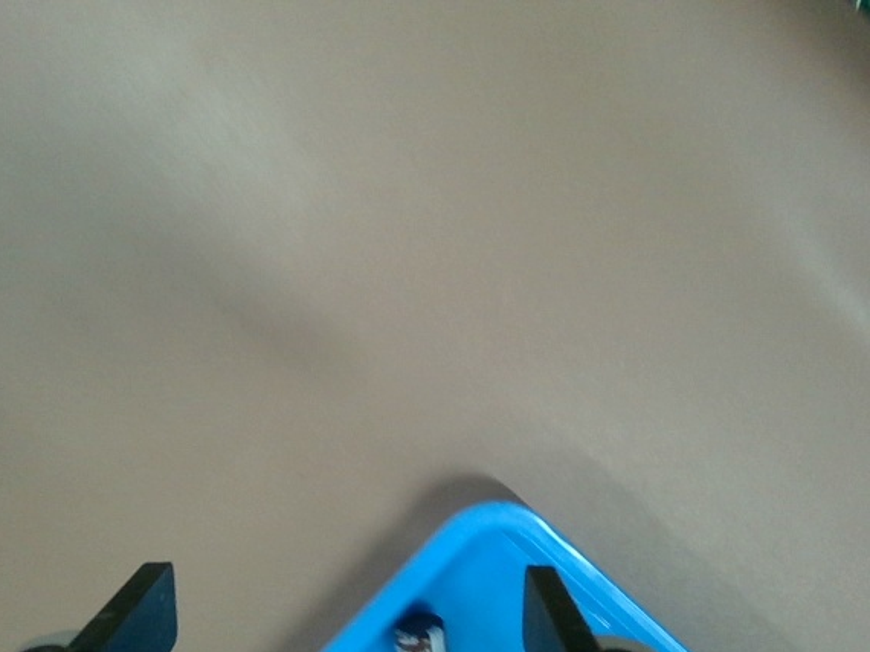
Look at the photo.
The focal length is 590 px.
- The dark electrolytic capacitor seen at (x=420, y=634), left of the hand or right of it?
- For the dark electrolytic capacitor seen at (x=420, y=634), it's right.
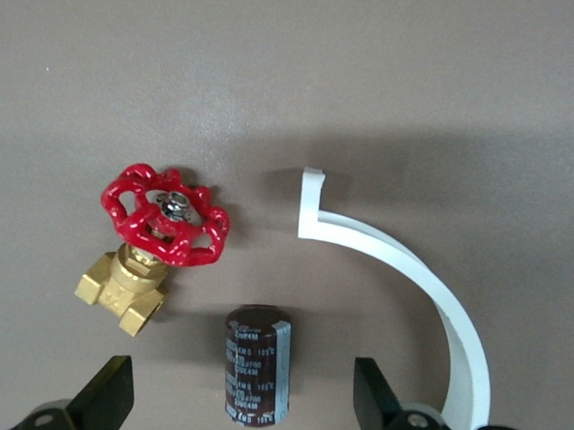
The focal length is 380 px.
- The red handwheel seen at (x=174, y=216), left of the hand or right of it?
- For the red handwheel seen at (x=174, y=216), it's left.
